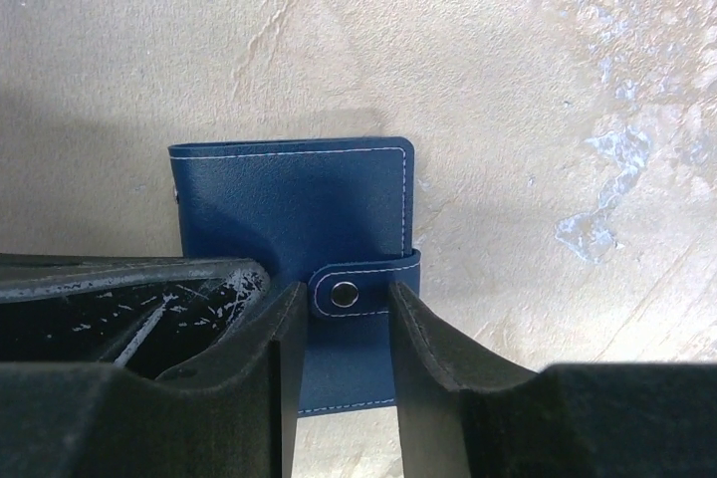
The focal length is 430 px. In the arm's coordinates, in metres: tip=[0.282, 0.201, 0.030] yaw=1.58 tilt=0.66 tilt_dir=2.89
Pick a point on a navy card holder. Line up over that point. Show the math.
Navy card holder: pixel (299, 204)
Going straight down, the gripper lands at: (348, 290)
Error right in the picture ~ -0.016 m
Error up in the picture ~ 0.030 m
Picture right, in the arm's axes = (cos(yaw), sin(yaw)) = (cos(1.58), sin(1.58)) = (-0.009, 1.000)
Picture up, in the arm's axes = (-sin(yaw), cos(yaw)) = (-1.000, -0.009)
Move = error right * picture right + error up * picture up = -0.016 * (-0.009, 1.000) + 0.030 * (-1.000, -0.009) = (-0.030, -0.016) m
New position = tip + move = (0.282, 0.201) + (-0.030, -0.016) = (0.252, 0.185) m
Distance to move = sqrt((-0.030)**2 + (-0.016)**2) = 0.034 m
Lined up before the move (within 0.02 m)? 0.034 >= 0.02, so no
